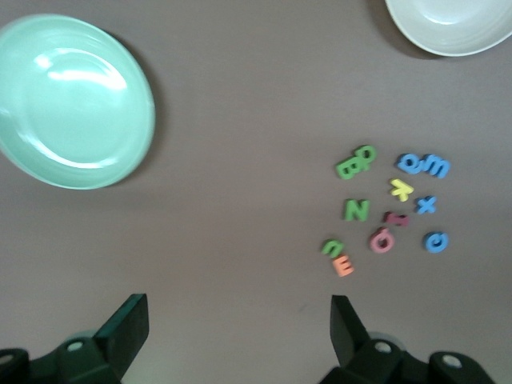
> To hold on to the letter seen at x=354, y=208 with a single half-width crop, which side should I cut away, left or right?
left
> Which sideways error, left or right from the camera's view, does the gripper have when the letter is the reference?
left
